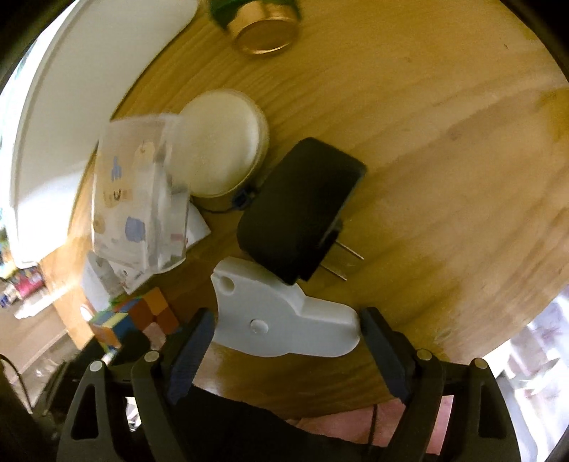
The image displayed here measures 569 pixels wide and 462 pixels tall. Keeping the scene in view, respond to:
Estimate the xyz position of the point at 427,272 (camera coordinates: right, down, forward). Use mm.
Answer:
(79, 12, 106)

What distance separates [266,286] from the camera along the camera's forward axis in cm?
10.6

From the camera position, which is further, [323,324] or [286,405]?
[286,405]

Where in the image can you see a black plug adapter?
(298,209)

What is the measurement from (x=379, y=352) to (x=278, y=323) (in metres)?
0.055

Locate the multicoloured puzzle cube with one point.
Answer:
[133, 317]

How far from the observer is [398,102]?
8.0cm

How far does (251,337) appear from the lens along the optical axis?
0.122m

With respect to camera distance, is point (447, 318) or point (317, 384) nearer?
point (447, 318)

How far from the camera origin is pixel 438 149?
0.084 metres

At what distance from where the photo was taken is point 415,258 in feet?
0.343

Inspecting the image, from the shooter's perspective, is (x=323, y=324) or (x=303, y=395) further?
(x=303, y=395)

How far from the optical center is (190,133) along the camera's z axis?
10.0cm

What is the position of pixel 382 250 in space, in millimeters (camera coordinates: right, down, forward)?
(49, 0, 107)

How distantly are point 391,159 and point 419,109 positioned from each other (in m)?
0.035

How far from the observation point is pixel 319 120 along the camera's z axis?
91 mm

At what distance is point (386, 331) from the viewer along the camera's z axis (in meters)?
0.086

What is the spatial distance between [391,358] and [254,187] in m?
0.103

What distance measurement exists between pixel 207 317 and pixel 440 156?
0.472 ft
